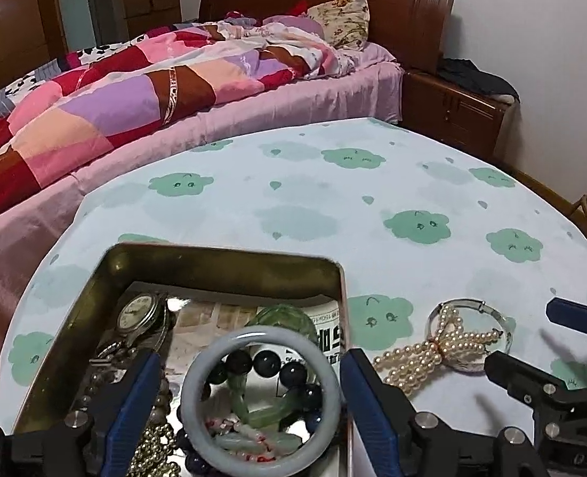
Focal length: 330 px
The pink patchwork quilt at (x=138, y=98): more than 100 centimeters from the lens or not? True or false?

false

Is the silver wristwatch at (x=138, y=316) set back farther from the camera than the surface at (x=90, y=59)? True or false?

false

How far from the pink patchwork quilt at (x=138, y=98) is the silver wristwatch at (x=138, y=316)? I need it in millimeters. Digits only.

762

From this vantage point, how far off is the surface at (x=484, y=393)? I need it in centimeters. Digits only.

16.8

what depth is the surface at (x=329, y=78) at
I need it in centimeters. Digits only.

119.2

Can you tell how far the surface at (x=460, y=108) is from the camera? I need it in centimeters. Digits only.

129.3

